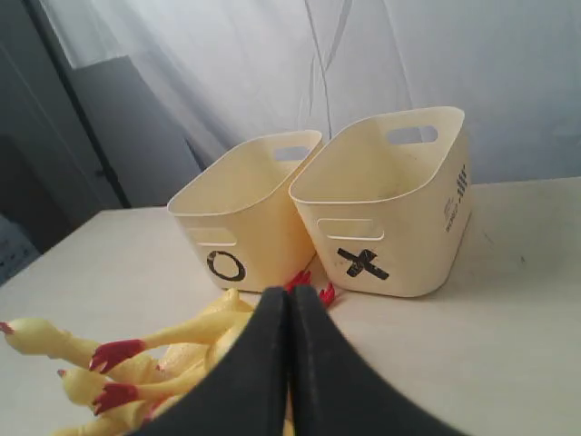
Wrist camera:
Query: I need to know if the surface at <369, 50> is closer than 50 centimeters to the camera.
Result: No.
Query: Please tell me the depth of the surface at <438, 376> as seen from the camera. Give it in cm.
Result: About 42.4 centimeters.
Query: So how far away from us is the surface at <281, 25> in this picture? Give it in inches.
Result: About 32.5 inches.
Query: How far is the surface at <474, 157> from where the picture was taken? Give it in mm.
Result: About 806 millimeters.
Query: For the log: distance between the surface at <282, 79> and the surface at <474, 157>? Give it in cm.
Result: About 39.1 centimeters.
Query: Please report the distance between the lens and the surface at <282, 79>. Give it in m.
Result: About 0.892 meters.
